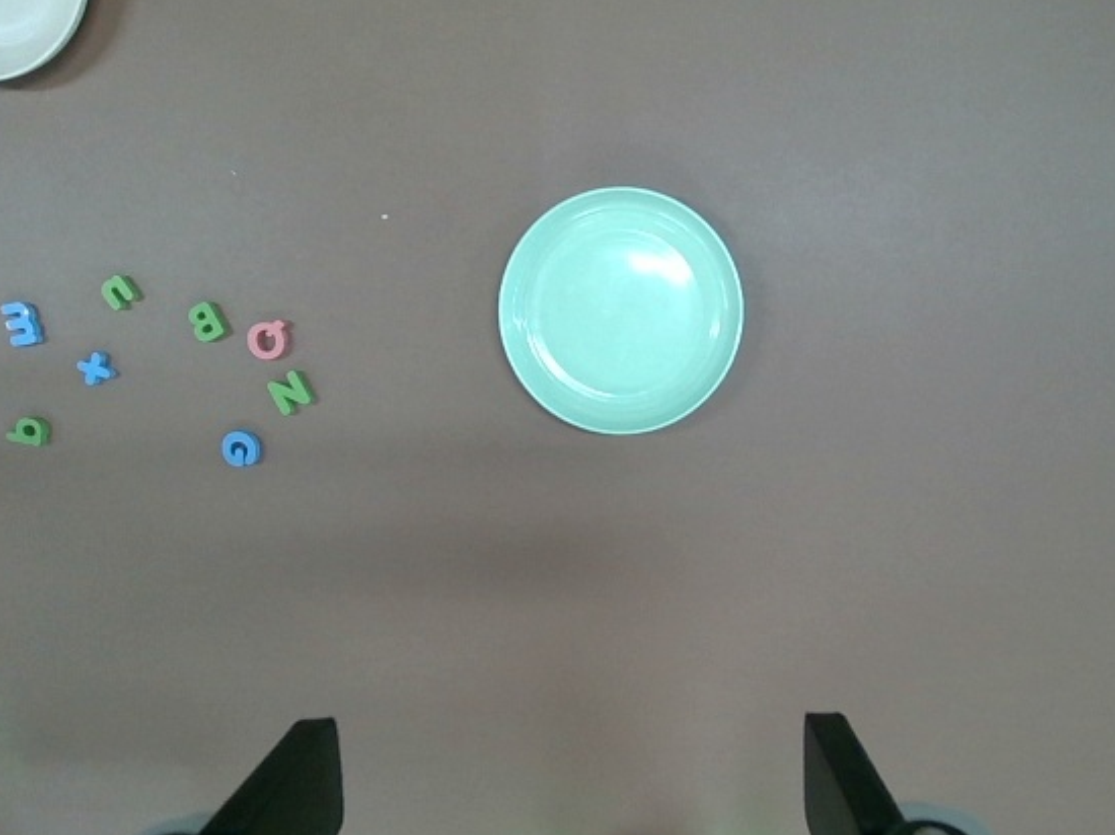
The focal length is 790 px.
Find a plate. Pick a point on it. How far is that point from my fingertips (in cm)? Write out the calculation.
Where the fingertips would meet: at (573, 728), depth ≈ 16.4 cm
Plate: at (623, 288), depth ≈ 65.0 cm
Forward = object depth - fingertip depth = 65.0 - 16.4 = 48.6 cm
Right of the fingertips ≈ 0.9 cm
Down from the fingertips ≈ -18.7 cm
Straight-line distance = sqrt(forward^2 + right^2 + down^2) = sqrt(48.6^2 + 0.9^2 + (-18.7)^2) = 52.1 cm
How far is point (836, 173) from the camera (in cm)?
62.8
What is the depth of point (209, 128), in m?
0.651
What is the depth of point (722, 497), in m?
0.679
